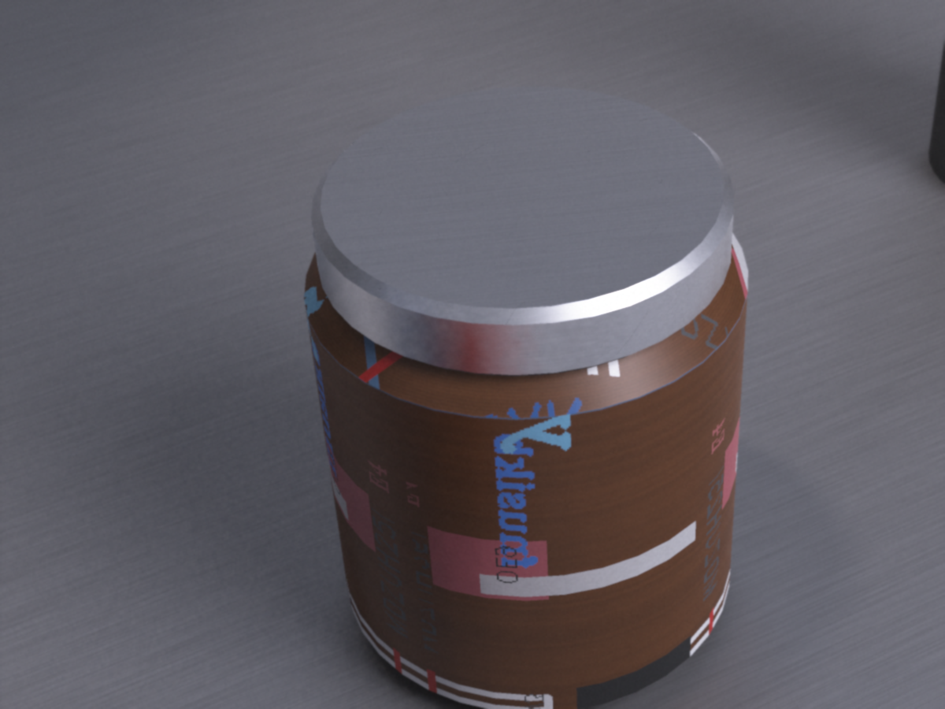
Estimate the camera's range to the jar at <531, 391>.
28.6 cm
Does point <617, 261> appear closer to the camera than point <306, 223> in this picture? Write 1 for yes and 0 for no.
1
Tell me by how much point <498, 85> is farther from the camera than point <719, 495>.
22.5 cm
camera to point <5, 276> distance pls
48.0 cm
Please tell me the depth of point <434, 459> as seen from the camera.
29.7 cm
